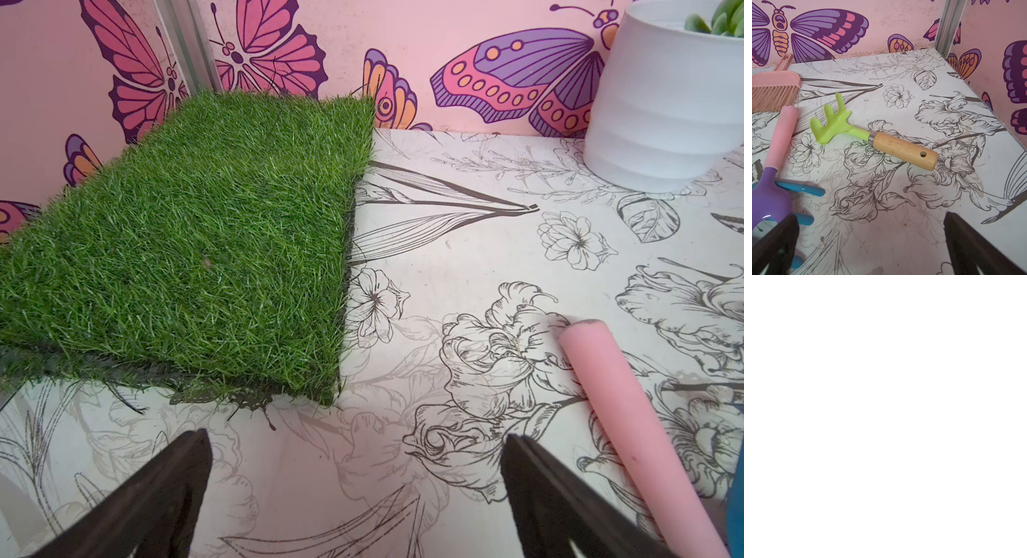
Q1. What's the distance to the rake at (x=869, y=135) from the camera position?
Options: 21.3 cm | 11.5 cm | 6.2 cm | 3.4 cm
A1. 21.3 cm

Q2. How far is the rake at (x=869, y=135) laterally from where the fingertips are? I need it in cm.
A2. 0.4 cm to the left.

